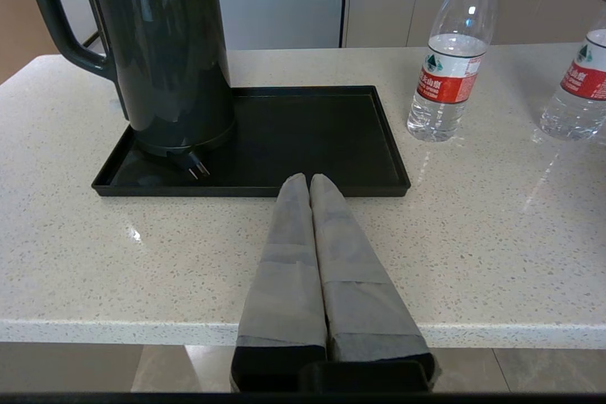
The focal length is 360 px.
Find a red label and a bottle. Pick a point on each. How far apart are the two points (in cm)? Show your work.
Red label: pixel (594, 85), depth ~ 41.1 cm
Bottle: pixel (462, 31), depth ~ 38.0 cm
Offset across the image ~ 17.5 cm
Depth offset = 41.1 - 38.0 = 3.1 cm
Total distance = sqrt(offset across the image**2 + depth offset**2) = sqrt(17.5**2 + 3.1**2) = 17.8 cm
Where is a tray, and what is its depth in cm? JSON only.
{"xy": [312, 129], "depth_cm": 49.7}
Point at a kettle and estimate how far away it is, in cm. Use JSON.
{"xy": [163, 62], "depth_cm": 38.2}
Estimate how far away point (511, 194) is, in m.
0.40
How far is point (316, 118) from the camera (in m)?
0.52
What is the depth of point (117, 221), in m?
0.39
